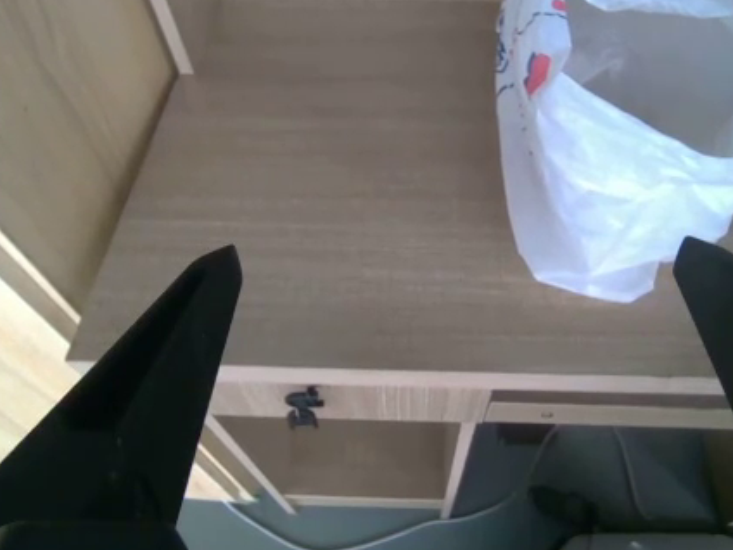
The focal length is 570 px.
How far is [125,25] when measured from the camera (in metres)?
0.502

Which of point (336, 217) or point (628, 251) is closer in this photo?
point (628, 251)

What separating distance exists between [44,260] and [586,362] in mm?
398

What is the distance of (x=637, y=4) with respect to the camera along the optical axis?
45.8 cm

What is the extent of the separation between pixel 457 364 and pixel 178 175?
29.2 cm

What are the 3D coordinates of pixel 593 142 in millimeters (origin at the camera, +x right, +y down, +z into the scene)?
(126, -74, 316)

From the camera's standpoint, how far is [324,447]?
3.114 ft

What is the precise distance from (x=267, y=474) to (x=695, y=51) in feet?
2.306

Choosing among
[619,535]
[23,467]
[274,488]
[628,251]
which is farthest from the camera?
[619,535]

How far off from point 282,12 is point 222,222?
0.303 metres

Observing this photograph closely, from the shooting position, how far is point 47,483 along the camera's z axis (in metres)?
0.074

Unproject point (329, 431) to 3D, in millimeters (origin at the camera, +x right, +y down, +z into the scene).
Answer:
(-65, 262, 959)

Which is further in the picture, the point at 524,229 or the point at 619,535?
the point at 619,535

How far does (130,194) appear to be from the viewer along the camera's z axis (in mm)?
495

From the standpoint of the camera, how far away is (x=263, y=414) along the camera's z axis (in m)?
0.508

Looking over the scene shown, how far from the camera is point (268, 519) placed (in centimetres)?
99.3

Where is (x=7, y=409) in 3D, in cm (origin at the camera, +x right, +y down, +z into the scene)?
(-39.1, 14.6, 63.8)

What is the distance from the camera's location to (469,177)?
496 millimetres

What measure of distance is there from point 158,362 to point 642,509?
1.081 meters

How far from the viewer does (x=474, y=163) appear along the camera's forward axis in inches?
19.91

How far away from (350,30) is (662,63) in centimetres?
31.9

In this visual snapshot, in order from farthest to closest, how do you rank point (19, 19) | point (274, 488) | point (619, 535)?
point (619, 535) → point (274, 488) → point (19, 19)

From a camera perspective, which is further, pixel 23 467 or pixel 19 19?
pixel 19 19
